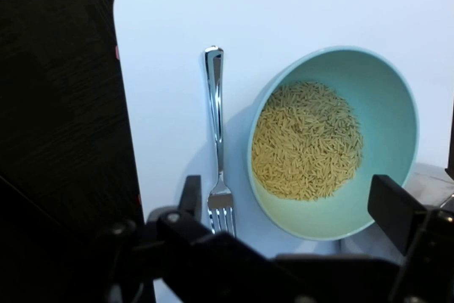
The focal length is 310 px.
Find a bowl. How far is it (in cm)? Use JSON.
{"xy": [356, 72], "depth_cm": 27.4}
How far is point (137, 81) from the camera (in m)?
0.256
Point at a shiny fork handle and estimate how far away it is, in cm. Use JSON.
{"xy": [213, 51], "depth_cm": 26.3}
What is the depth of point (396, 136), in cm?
28.8
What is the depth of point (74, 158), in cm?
85.7
